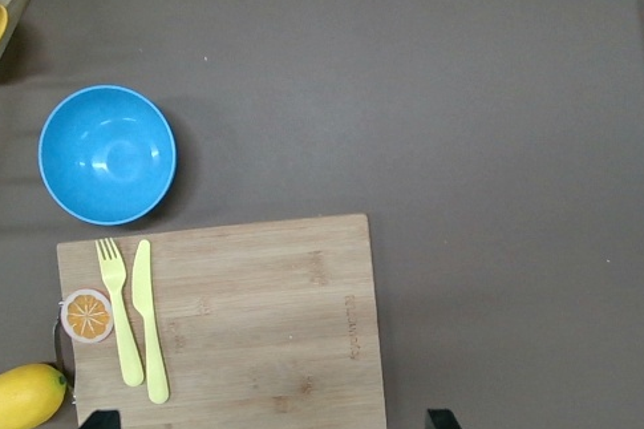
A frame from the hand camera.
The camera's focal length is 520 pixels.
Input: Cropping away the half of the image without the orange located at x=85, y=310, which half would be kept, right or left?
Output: left
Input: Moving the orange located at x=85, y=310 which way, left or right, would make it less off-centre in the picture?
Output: right
